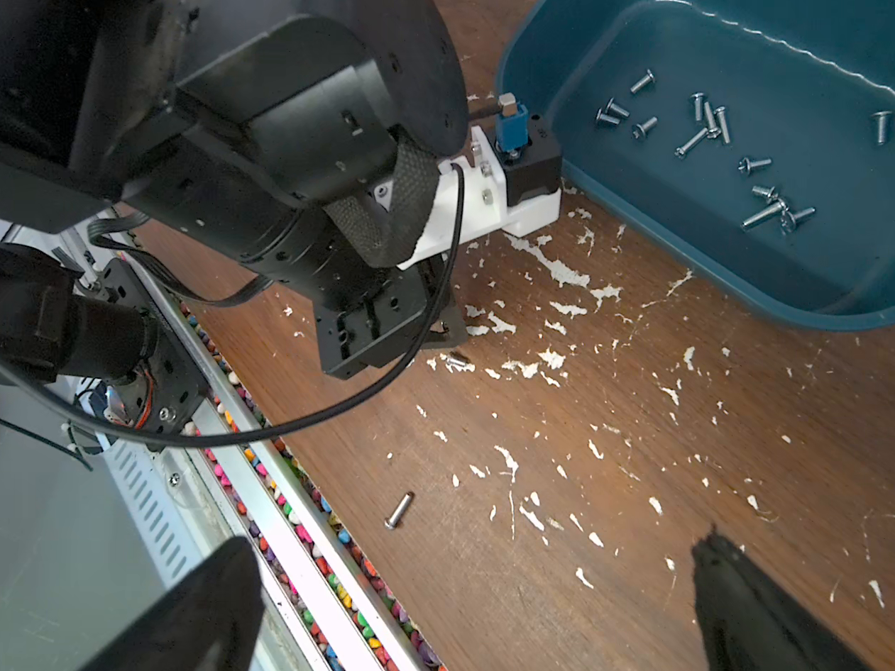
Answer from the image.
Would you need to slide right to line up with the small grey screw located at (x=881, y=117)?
Yes.
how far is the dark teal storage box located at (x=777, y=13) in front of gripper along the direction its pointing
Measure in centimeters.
It's 26.4 centimeters.
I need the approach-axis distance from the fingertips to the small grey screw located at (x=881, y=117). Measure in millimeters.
214 millimeters ahead.
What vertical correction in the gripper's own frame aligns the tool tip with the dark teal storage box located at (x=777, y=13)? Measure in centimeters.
You'd move 10.1 centimeters up.
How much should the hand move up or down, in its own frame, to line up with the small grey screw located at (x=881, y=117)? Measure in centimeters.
Shift 5.3 centimeters up.
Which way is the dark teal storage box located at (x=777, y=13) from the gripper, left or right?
I'm going with right.
